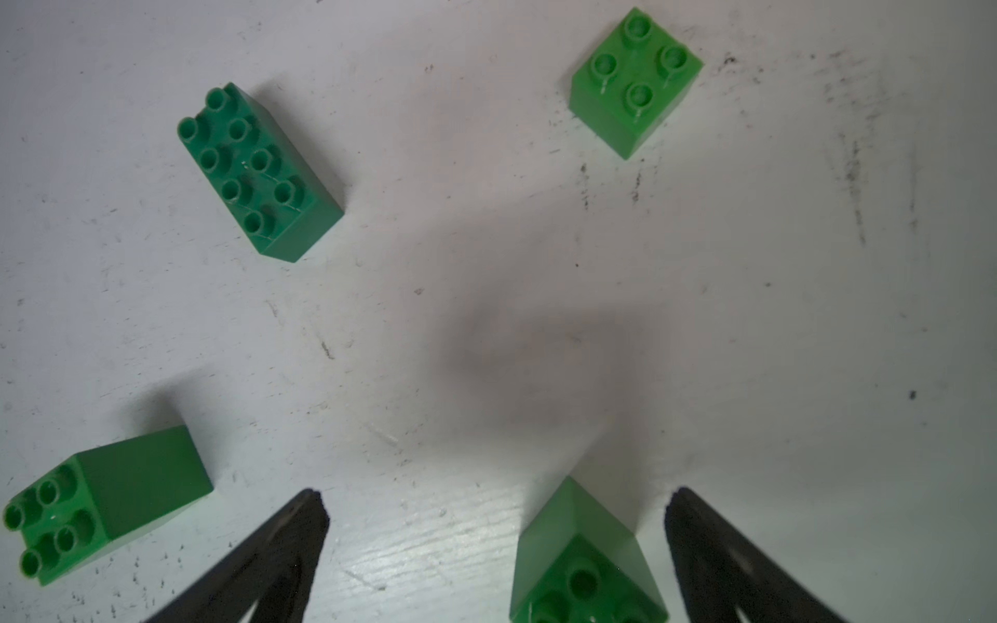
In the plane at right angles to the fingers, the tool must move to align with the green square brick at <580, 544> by 23 millimetres right and 12 millimetres down.
